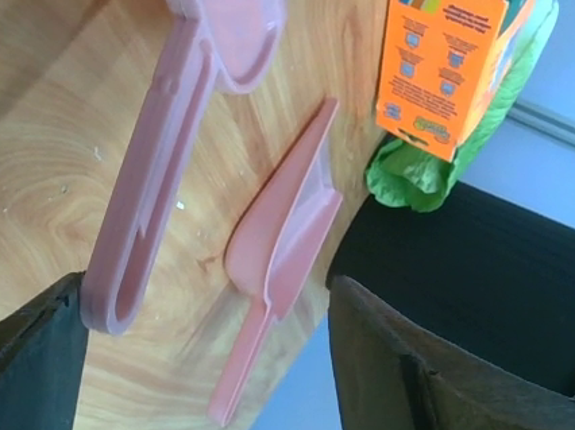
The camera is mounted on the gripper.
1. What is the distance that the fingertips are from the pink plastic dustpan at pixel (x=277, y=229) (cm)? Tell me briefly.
The gap is 19.3 centimeters.
